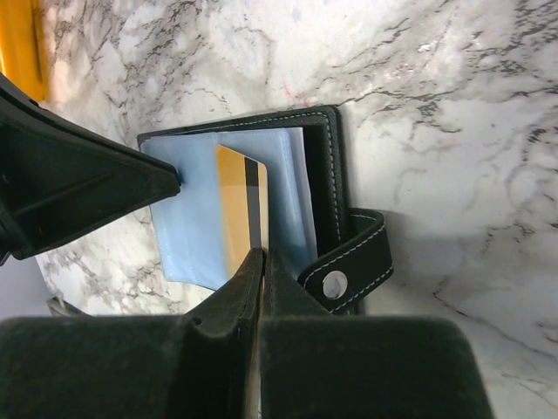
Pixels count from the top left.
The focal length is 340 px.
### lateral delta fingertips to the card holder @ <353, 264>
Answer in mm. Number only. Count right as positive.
30

